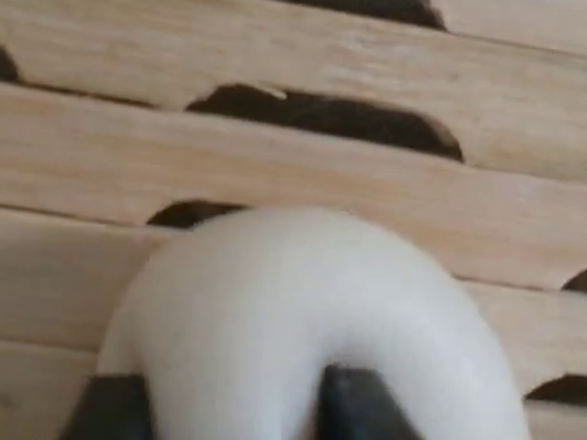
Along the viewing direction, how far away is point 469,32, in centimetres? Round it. 14 centimetres
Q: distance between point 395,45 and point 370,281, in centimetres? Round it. 3 centimetres
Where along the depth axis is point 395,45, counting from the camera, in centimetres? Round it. 14 centimetres
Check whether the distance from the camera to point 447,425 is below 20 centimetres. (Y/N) Y
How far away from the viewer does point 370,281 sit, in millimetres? 120 millimetres
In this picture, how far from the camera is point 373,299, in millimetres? 119 millimetres
